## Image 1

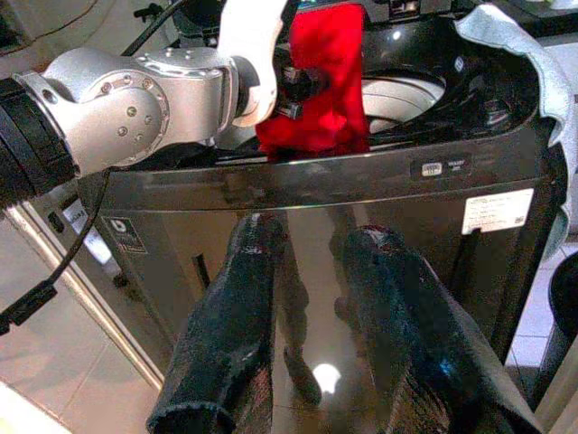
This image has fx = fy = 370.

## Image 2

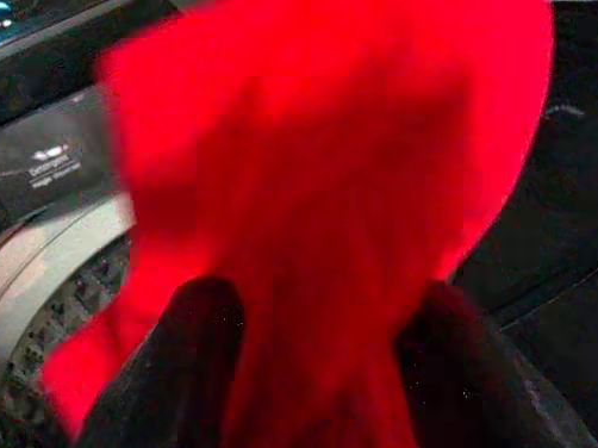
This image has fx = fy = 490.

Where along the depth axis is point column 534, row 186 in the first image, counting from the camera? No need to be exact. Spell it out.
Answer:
Thirteen inches
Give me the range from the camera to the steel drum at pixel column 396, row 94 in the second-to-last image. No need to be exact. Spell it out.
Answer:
Twenty-four inches
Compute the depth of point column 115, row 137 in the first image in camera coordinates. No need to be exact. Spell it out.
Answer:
Eight inches
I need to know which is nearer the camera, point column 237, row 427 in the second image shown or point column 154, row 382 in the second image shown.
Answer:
Point column 154, row 382 in the second image shown
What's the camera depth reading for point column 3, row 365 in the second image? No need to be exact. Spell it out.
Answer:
Sixteen inches
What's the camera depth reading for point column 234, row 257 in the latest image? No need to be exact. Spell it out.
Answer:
Four inches
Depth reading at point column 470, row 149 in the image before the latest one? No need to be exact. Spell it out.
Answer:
Thirteen inches
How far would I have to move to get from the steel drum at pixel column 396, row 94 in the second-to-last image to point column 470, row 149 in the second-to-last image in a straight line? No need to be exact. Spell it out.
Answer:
Twelve inches
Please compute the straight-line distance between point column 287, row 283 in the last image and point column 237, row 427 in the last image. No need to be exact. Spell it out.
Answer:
One inch
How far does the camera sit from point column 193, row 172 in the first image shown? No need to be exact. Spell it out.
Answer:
Fifteen inches
